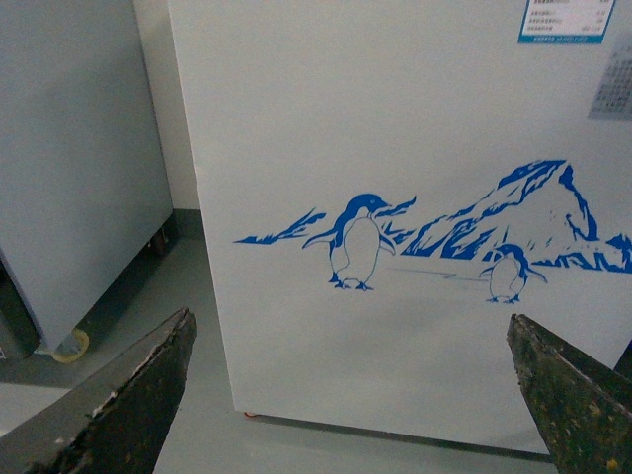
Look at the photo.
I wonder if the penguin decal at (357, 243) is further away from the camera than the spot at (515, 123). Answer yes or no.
Yes
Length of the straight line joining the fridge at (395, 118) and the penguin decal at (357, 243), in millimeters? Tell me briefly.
About 141 millimeters.
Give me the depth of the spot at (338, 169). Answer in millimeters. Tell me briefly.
It's 400 millimeters away.
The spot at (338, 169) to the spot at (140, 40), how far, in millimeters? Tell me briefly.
The distance is about 754 millimeters.
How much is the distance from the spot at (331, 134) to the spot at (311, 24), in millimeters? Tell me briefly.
It's about 97 millimeters.
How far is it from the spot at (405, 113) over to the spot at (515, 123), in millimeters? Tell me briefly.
It comes to 99 millimeters.
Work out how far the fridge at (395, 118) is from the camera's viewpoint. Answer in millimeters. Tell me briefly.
The depth is 366 millimeters.
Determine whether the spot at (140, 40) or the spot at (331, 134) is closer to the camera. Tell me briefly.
It looks like the spot at (331, 134) is nearer.
